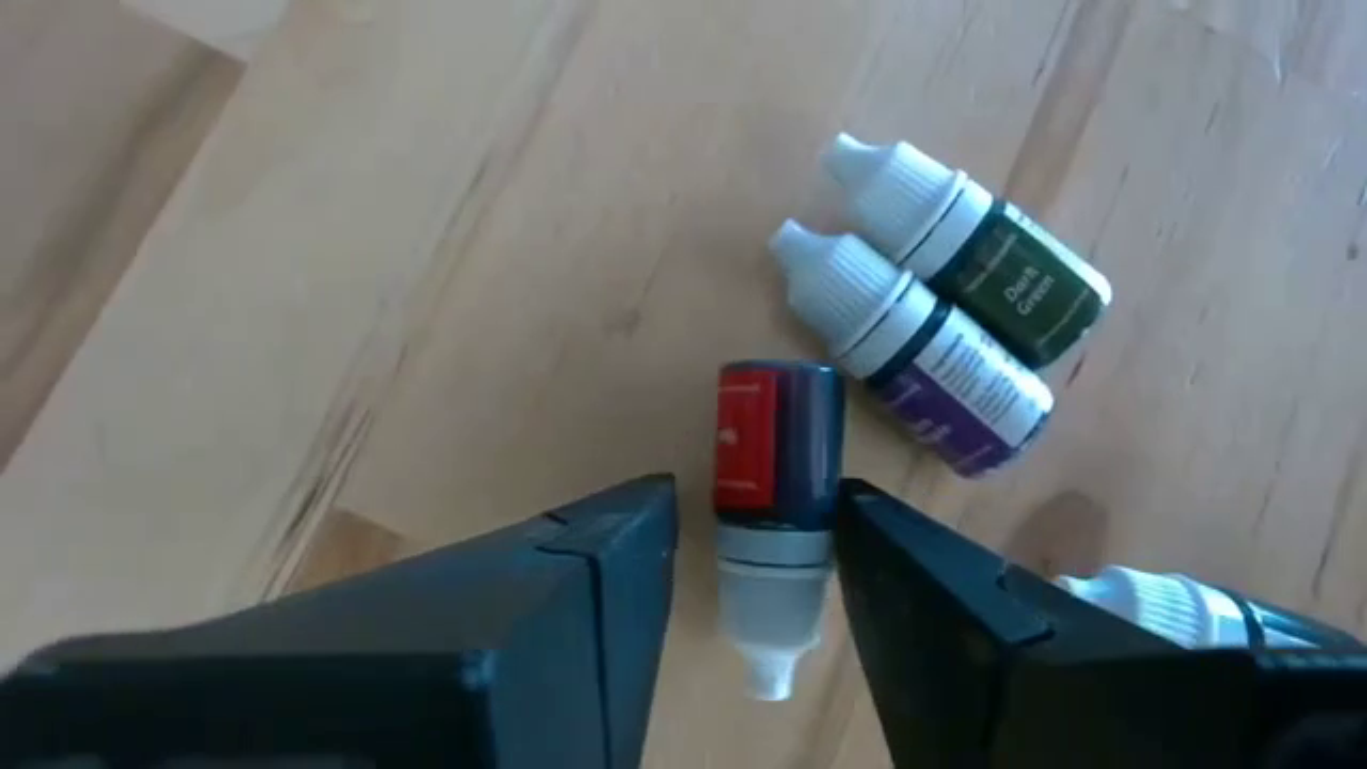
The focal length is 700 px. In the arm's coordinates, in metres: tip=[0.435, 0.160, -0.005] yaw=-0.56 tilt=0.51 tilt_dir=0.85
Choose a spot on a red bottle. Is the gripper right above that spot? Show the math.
Red bottle: at (770, 475)
Going straight down, the gripper lands at: (765, 502)
Gap right in the image ≈ -0.001 m
Gap up in the image ≈ 0.004 m
Image right, in the arm's axes = (cos(yaw), sin(yaw)) = (cos(-0.56), sin(-0.56)) = (0.847, -0.531)
Image up, in the arm's axes = (-sin(yaw), cos(yaw)) = (0.531, 0.847)
Move = gap right × image right + gap up × image up = -0.001 × (0.847, -0.531) + 0.004 × (0.531, 0.847) = (0.001, 0.004) m
Target = tip + move = (0.435, 0.160) + (0.001, 0.004) = (0.436, 0.164) m
Distance to move = √(0.001² + 0.004²) = 0.004 m
Lined up (within 0.02 m)? 0.004 < 0.02, so yes
